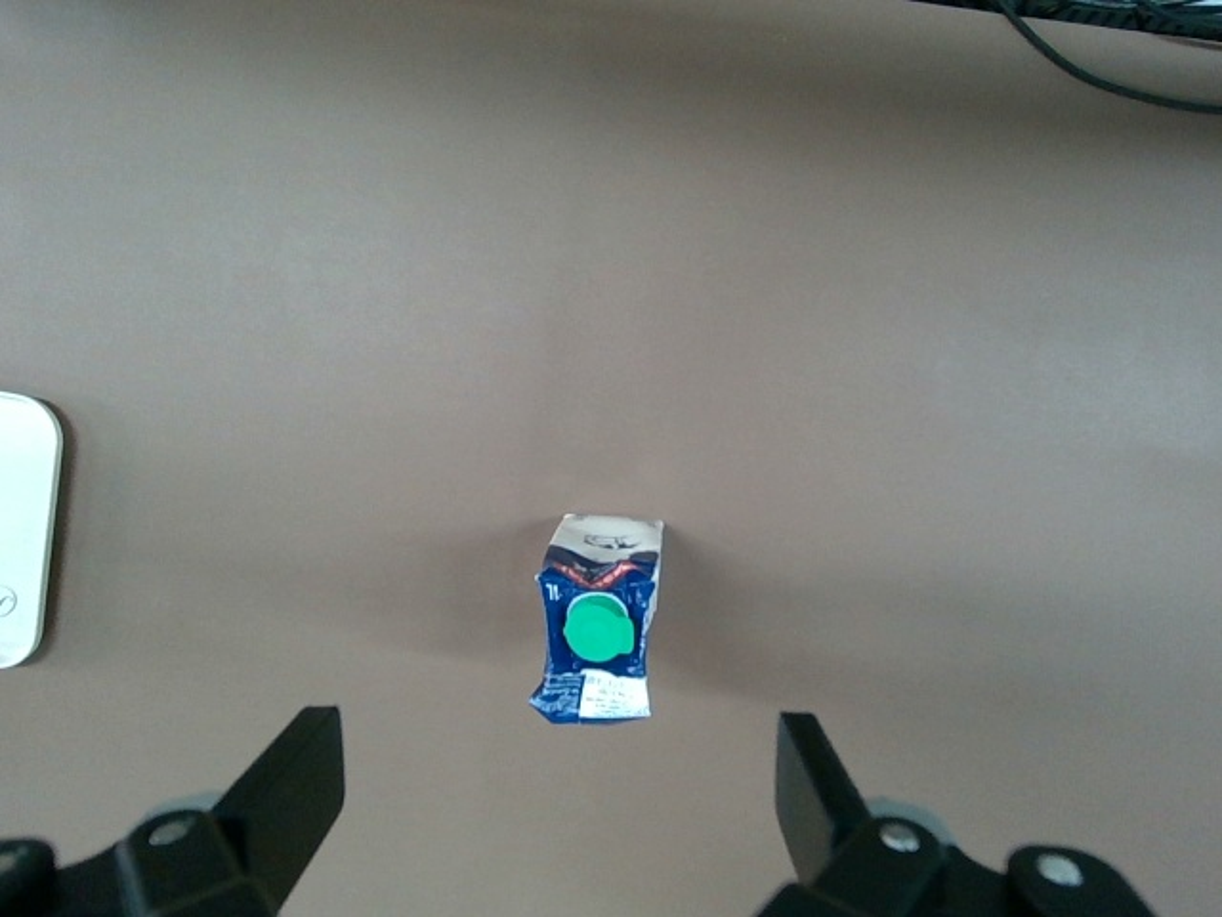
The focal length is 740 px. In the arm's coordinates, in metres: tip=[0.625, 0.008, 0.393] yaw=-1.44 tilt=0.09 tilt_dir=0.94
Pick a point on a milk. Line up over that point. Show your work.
Milk: at (596, 640)
Spot straight below the gripper: (630, 512)
Gap right in the picture ≈ -0.012 m
Gap up in the picture ≈ -0.043 m
Picture right, in the arm's axes = (cos(yaw), sin(yaw)) = (cos(-1.44), sin(-1.44)) = (0.130, -0.991)
Picture up, in the arm's axes = (-sin(yaw), cos(yaw)) = (0.991, 0.130)
Move = gap right * picture right + gap up * picture up = -0.012 * (0.130, -0.991) + (-0.043) * (0.991, 0.130) = (-0.044, 0.006) m
Target = tip + move = (0.625, 0.008) + (-0.044, 0.006) = (0.581, 0.014) m
Distance to move = sqrt((-0.044)^2 + 0.006^2) = 0.044 m
Lined up before the move (within 0.02 m)? 0.044 >= 0.02, so no
